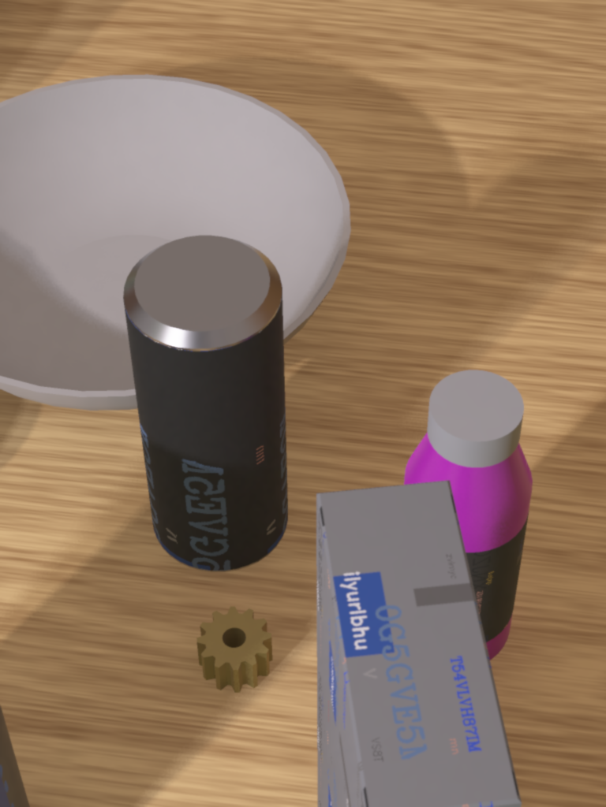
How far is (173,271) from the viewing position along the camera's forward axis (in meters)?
0.551

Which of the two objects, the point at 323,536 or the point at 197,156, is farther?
the point at 197,156

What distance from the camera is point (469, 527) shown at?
0.539 m

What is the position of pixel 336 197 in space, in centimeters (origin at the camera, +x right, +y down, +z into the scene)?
(1.4, -8.8, 70.2)

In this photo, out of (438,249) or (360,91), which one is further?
(360,91)

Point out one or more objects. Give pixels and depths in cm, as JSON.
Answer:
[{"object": "bowl", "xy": [135, 197], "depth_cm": 76.0}]

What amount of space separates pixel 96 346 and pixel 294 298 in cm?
8.7

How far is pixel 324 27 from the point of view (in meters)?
0.857

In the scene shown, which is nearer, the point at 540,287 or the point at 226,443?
the point at 226,443

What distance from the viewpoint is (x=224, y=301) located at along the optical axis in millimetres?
542

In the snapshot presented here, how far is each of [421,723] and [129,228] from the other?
418mm

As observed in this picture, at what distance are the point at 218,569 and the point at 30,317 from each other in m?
0.160

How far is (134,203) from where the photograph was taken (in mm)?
759

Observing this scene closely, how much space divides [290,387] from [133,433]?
69 millimetres

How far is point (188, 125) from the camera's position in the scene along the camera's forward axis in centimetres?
75.6

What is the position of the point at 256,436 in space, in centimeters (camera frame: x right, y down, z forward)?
(-1.6, 1.2, 57.7)

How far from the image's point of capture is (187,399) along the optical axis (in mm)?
553

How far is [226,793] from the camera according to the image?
1.881 ft
